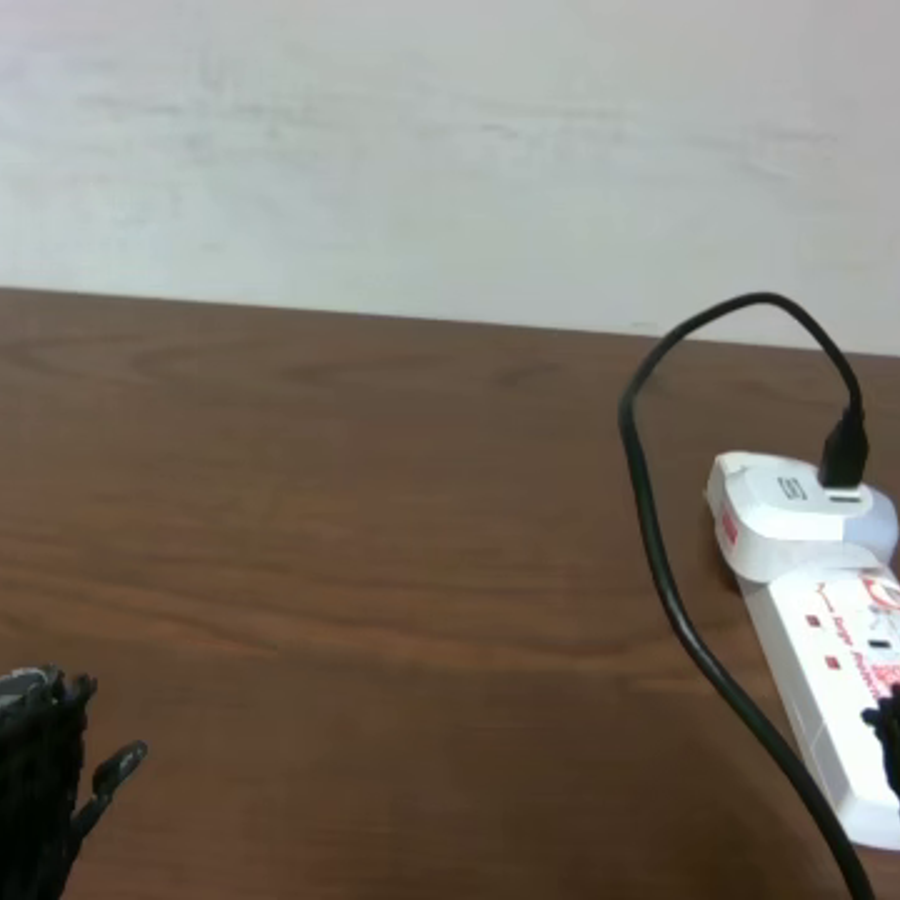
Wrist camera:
To be level with the white adapter at (x=808, y=538), the gripper must still advance 0.21m.
Measured left/right from the fingertips, the white adapter at (x=808, y=538) sits 0.14m right.
